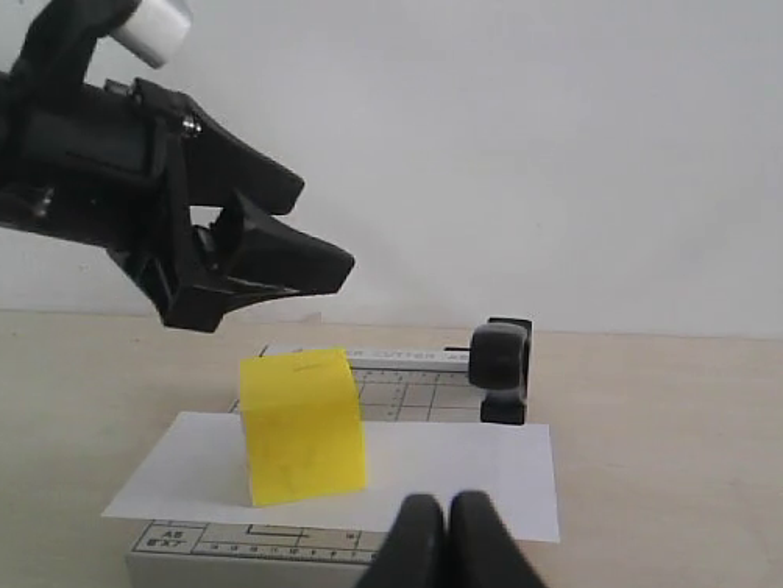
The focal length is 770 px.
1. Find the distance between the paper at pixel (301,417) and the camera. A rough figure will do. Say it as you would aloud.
Forty centimetres.
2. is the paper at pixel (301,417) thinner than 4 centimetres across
No.
